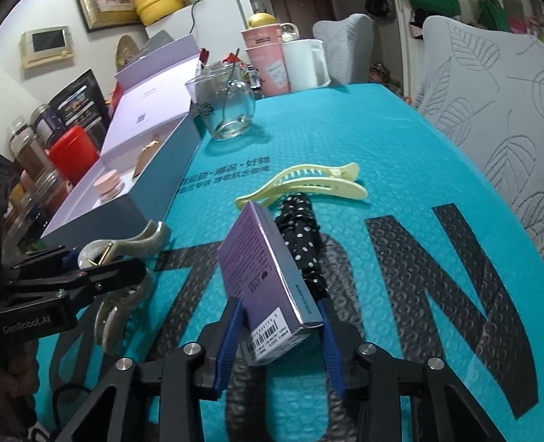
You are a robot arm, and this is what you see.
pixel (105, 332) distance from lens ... 12.5 centimeters
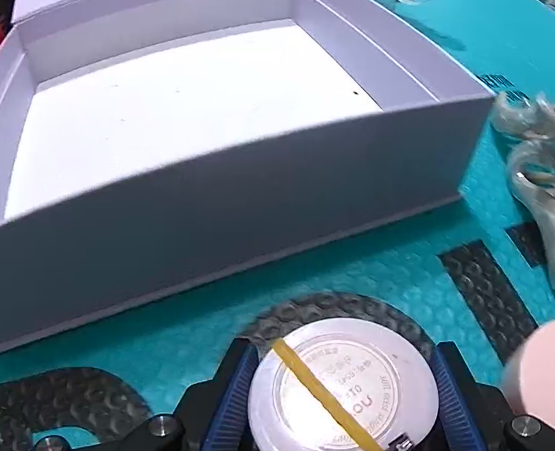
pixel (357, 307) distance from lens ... 13.9 centimeters
